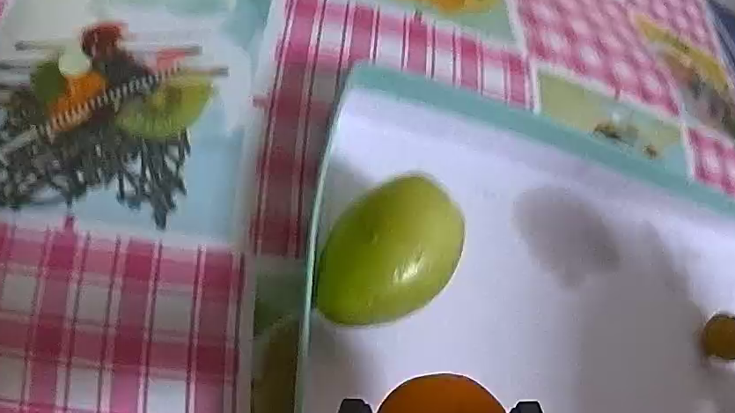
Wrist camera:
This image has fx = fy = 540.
**Would the green fruit at (390,249) be too wide to fit between fingers spread 80 mm apart?**
nope

**If the white tray at (601,199) is the reference, is the green fruit at (390,249) closer to the camera or farther away?**
closer

**If the green fruit at (390,249) were picked up and set down at the white tray at (601,199), which way would it have moved across the image: left or right?**
right

